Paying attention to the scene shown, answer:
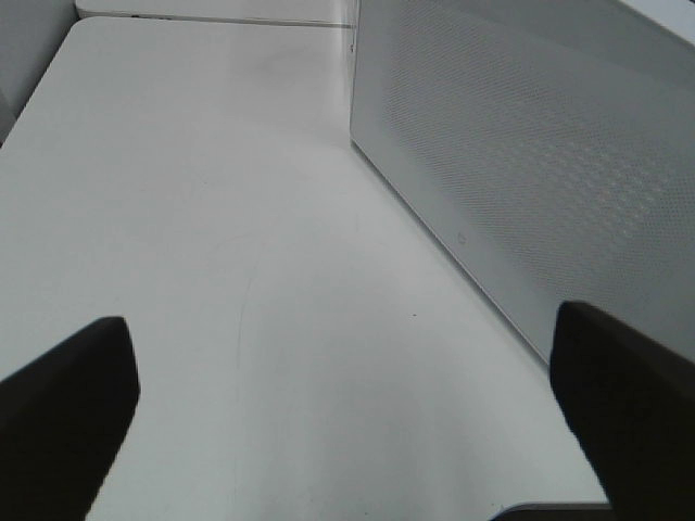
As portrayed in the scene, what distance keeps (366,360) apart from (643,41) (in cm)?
26.2

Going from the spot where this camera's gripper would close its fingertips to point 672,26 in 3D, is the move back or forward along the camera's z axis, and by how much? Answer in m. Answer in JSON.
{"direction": "forward", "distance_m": 0.123}

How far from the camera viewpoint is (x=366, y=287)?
0.44m

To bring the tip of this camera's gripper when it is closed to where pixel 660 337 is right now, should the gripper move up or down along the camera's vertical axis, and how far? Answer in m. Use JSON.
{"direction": "down", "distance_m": 0.024}

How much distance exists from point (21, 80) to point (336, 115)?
1.090 ft

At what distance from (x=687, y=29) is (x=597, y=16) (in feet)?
0.14

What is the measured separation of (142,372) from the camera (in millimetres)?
379

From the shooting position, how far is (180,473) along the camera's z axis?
0.34 m

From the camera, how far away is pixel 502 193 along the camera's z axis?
37.3 centimetres

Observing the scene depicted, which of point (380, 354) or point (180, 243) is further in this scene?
point (180, 243)

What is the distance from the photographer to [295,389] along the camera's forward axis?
0.38m

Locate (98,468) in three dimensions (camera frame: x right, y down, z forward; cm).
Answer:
(-4.8, 4.5, 10.4)

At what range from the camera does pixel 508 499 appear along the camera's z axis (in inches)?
13.35

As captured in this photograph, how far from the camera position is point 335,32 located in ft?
2.26

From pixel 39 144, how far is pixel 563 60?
0.47 meters

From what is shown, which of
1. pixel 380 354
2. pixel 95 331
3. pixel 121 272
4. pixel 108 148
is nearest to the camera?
pixel 95 331

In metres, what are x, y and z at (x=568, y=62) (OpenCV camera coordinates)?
(0.120, -0.094, 0.291)

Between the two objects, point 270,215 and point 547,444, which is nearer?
point 547,444

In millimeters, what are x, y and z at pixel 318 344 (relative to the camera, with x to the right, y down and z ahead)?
(-20, 81, 401)

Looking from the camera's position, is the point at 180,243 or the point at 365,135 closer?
the point at 180,243

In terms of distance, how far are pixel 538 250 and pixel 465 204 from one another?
0.236ft

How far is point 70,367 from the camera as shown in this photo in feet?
0.31

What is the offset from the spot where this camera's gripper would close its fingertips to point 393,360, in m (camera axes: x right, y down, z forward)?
(0.036, 0.060, 0.275)

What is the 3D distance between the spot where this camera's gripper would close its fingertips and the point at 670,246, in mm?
230

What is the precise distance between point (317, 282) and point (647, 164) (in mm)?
251

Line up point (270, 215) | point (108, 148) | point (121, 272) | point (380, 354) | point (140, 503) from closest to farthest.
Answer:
point (140, 503) → point (380, 354) → point (121, 272) → point (270, 215) → point (108, 148)

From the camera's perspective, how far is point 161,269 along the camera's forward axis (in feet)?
1.43
